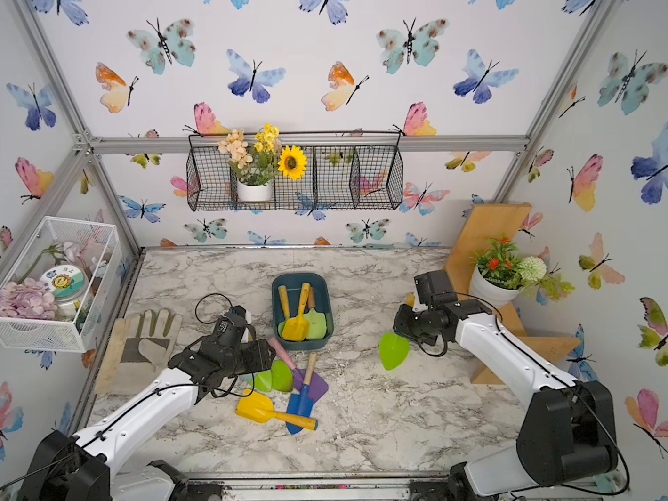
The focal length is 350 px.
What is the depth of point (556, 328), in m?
0.942
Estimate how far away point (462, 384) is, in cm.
92.8
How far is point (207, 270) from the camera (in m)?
1.182
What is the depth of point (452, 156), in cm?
100.7
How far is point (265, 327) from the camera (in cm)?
103.4
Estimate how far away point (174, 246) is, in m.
1.267
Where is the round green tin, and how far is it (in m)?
(66, 282), 0.668 m
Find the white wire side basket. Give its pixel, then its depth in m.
(58, 291), 0.655 m
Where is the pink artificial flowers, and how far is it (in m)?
(41, 305), 0.612 m
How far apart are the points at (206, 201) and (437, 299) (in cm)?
65.8
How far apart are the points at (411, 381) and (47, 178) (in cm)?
103.1
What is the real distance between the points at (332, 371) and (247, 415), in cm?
25.0
